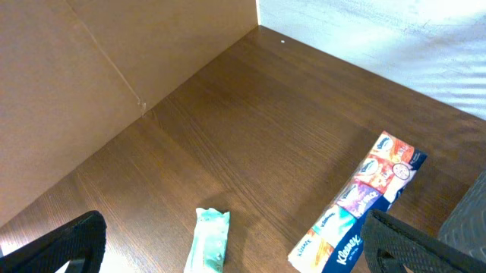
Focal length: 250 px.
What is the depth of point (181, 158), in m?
0.527
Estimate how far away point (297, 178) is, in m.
0.461
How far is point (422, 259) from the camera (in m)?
0.064
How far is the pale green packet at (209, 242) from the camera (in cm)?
39.0
